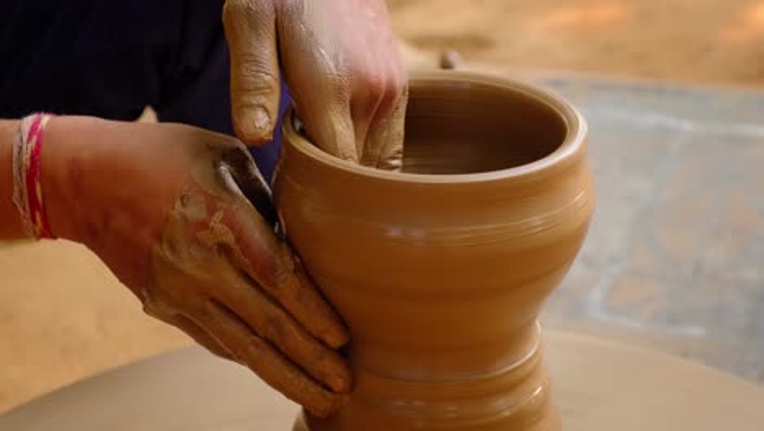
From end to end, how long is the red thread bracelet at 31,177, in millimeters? 62 mm.
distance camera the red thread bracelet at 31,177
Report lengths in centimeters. 90.9 cm.
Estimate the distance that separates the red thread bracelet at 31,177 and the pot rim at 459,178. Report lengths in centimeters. 24.9 cm.
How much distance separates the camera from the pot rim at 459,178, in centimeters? 78.1 cm.
